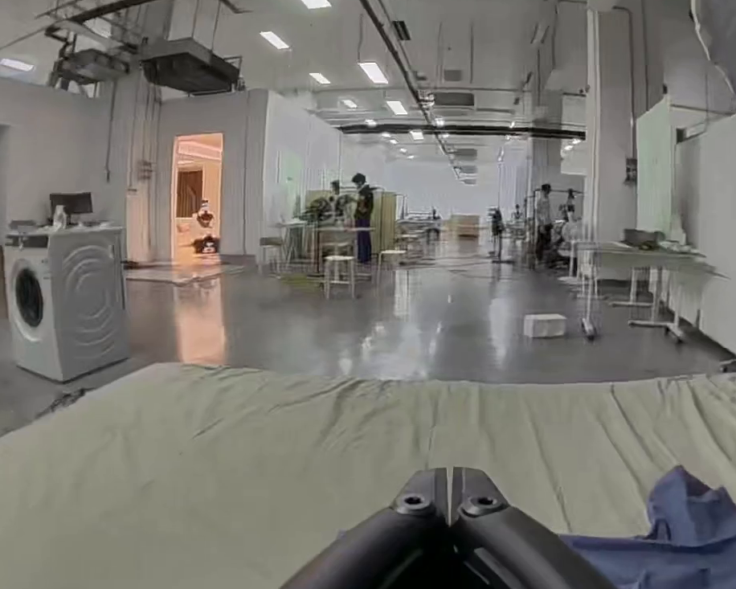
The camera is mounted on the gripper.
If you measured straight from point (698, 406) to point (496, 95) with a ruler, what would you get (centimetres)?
approximately 813.3cm
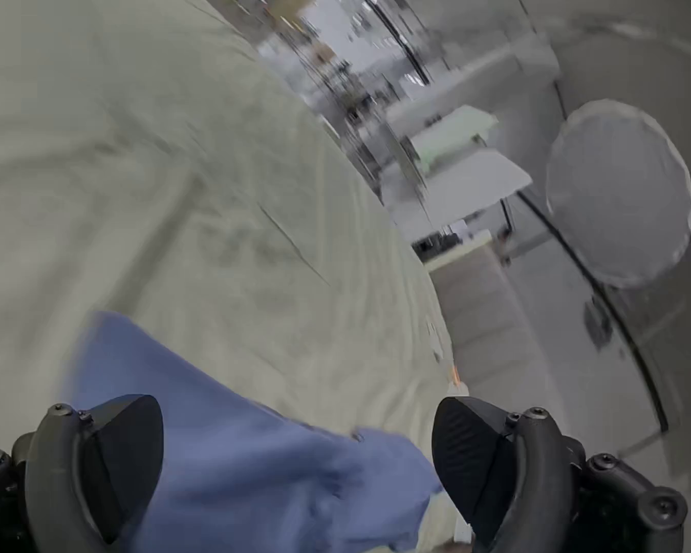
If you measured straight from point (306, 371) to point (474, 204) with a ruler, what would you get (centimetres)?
approximately 313.8cm
